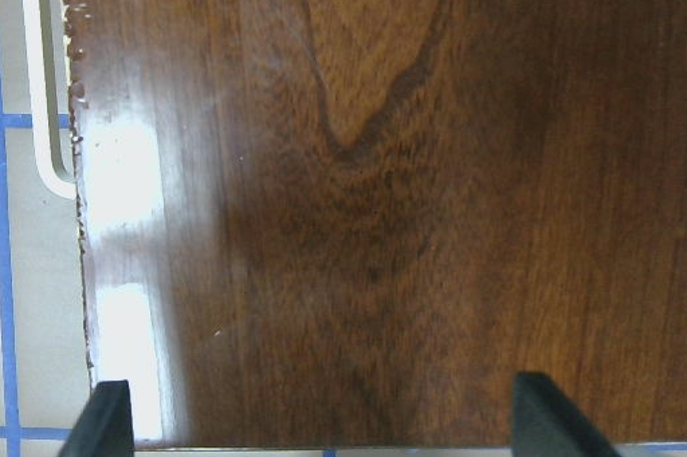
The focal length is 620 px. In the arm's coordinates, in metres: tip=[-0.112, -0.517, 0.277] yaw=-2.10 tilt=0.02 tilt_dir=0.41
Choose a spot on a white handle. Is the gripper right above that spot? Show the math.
White handle: at (39, 19)
Going straight down, the gripper lands at: (306, 298)
Offset right in the image ≈ -0.116 m
Offset up in the image ≈ 0.114 m
Image right, in the arm's axes = (cos(yaw), sin(yaw)) = (cos(-2.10), sin(-2.10)) = (-0.505, -0.863)
Image up, in the arm's axes = (-sin(yaw), cos(yaw)) = (0.863, -0.505)
Move = offset right × image right + offset up × image up = -0.116 × (-0.505, -0.863) + 0.114 × (0.863, -0.505) = (0.157, 0.043) m
New position = tip + move = (-0.112, -0.517) + (0.157, 0.043) = (0.045, -0.474) m
Length of the move = √(0.157² + 0.043²) = 0.163 m
Lined up (within 0.02 m)? 0.163 ≥ 0.02, so no
